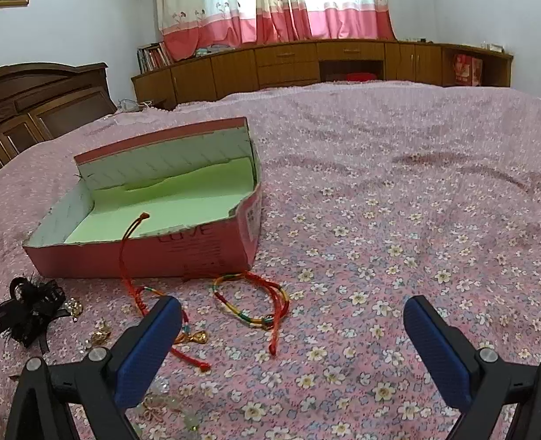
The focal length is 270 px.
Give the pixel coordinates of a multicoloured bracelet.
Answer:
(251,298)

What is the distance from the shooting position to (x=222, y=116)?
59.1 cm

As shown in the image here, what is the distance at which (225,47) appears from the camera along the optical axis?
6.836 feet

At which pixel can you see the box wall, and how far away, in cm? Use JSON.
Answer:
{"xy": [133, 241], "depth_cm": 18.9}

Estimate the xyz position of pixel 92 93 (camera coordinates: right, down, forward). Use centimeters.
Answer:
(-121.6, -83.8, 137.8)

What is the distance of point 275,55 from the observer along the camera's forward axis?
1951mm

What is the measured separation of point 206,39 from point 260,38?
1.667 ft

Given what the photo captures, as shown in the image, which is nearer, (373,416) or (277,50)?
(373,416)

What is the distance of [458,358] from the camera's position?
2.25 inches

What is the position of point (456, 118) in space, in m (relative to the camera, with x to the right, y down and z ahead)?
(0.329, -0.185, 0.375)

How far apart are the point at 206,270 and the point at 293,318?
0.277ft

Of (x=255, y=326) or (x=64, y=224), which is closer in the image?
(x=255, y=326)

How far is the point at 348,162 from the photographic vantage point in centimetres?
33.0

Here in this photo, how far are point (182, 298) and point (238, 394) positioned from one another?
0.09 metres

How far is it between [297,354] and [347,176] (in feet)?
0.71

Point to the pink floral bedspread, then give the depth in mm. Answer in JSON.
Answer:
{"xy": [423, 223], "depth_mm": 208}

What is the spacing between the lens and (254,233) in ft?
0.74

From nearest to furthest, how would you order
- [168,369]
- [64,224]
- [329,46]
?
[168,369]
[64,224]
[329,46]

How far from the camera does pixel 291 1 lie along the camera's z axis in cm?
186.5

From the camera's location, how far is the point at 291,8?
1899mm
